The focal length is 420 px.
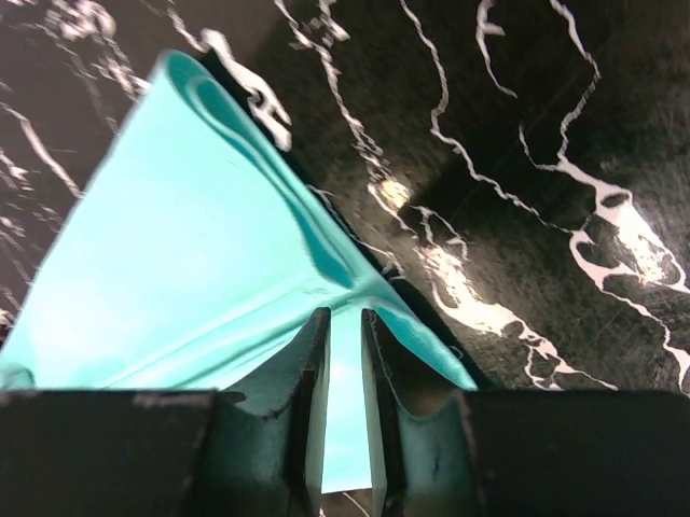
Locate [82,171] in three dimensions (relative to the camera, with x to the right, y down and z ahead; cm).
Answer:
(-14.7, -5.0, 23.1)

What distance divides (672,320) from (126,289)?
0.271 meters

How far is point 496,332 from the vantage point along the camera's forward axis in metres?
0.171

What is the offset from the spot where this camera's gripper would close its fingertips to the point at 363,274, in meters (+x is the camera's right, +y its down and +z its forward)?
(0.008, -0.015, 0.028)

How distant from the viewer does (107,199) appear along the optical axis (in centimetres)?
21.7

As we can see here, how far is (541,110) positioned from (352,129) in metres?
0.064

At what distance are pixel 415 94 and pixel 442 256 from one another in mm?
61

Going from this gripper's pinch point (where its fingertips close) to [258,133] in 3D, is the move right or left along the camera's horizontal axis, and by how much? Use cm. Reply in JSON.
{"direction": "left", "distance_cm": 3.4}

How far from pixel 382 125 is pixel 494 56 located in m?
0.042

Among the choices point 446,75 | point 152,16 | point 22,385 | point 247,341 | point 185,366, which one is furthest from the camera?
point 22,385

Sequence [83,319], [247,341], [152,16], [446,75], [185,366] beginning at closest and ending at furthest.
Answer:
[446,75]
[152,16]
[247,341]
[185,366]
[83,319]

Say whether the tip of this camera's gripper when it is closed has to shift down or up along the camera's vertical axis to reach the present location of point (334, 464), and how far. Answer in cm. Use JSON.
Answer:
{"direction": "down", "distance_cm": 10.4}

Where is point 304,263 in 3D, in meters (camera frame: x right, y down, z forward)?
(-0.019, 0.000, 0.178)

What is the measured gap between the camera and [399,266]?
6.89 inches

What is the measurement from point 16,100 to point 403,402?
0.266 metres

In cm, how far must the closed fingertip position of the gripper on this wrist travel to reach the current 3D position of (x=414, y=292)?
4.2

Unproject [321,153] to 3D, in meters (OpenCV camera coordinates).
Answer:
(-0.011, -0.043, 0.164)

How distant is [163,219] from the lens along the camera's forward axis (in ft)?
0.686

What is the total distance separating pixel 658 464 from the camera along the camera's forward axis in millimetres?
30

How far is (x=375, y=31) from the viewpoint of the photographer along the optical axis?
0.443 ft

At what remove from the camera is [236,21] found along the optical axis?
6.01 inches

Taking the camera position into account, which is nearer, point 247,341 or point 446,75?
point 446,75

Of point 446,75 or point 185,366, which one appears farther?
point 185,366

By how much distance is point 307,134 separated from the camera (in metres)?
0.163

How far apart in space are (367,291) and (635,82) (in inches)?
4.49

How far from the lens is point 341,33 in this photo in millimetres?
140

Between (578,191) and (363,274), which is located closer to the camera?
(578,191)
